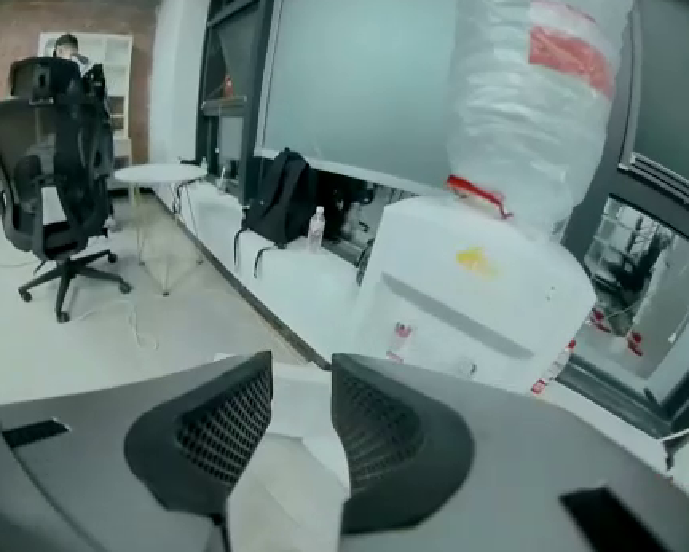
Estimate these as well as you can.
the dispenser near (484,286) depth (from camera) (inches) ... 12.7
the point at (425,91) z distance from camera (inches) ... 32.2
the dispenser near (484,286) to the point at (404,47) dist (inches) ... 42.3
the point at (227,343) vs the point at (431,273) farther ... point at (227,343)
